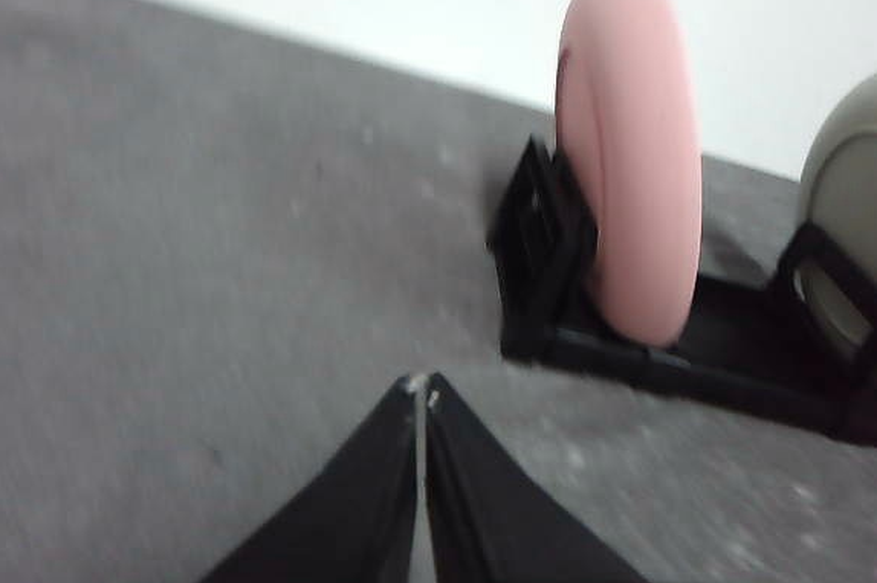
Query: Determine how far the end effector tips are from the pink plate at [633, 145]. In millimetres, please.
Result: 185 millimetres
